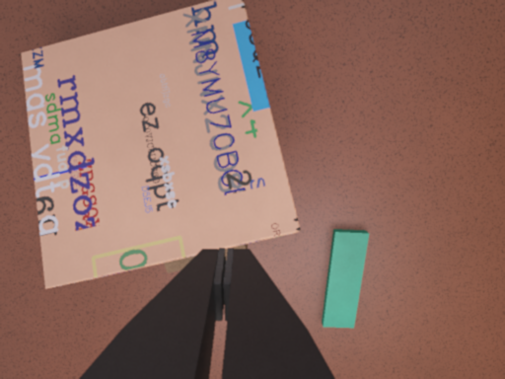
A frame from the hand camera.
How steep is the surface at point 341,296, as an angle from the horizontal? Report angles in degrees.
0
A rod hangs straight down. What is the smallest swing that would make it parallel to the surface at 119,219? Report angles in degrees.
65
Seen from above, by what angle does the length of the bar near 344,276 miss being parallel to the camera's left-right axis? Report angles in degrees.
87
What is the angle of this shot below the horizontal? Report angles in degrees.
74
